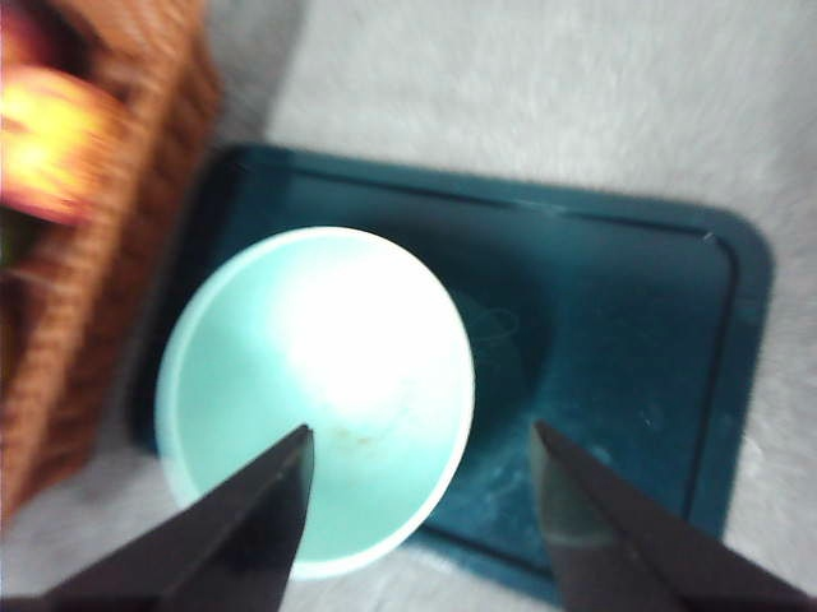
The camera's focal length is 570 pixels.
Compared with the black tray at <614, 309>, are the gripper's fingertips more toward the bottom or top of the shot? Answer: bottom
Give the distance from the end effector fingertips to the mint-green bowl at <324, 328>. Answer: about 14.6 centimeters
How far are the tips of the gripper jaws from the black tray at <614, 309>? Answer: about 13.9 centimeters
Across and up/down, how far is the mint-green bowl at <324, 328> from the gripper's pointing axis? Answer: left 4.3 centimeters; down 3.3 centimeters
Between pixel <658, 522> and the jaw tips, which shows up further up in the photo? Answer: the jaw tips
